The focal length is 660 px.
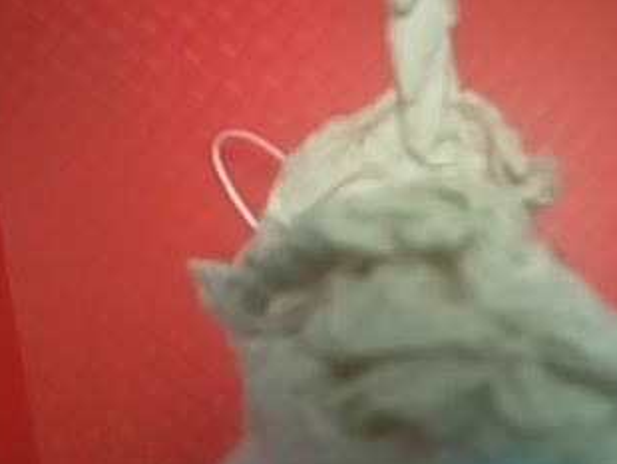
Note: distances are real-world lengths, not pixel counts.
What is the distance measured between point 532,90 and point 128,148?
0.402 ft

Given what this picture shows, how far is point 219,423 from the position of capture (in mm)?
198

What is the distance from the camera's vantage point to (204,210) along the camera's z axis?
0.20 meters

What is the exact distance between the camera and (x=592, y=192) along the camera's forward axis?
18.9cm

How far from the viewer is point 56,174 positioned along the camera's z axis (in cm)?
20.9

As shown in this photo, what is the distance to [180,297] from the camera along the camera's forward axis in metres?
0.20

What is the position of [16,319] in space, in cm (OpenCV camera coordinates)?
(-8.9, 2.7, 20.8)

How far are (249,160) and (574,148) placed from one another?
3.82 inches

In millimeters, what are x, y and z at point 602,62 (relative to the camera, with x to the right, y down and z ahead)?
(87, -52, 192)

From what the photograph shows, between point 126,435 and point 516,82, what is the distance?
15.9 centimetres

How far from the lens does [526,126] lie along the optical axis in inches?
7.59

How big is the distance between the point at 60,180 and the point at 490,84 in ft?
0.44

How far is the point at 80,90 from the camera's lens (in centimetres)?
21.0

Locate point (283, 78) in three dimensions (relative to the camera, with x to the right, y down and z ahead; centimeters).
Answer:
(-0.8, -4.6, 20.3)

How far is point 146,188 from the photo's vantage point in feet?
0.67

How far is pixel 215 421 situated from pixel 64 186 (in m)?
0.09

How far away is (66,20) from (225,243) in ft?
0.28

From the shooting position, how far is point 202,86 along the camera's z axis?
20.5 centimetres
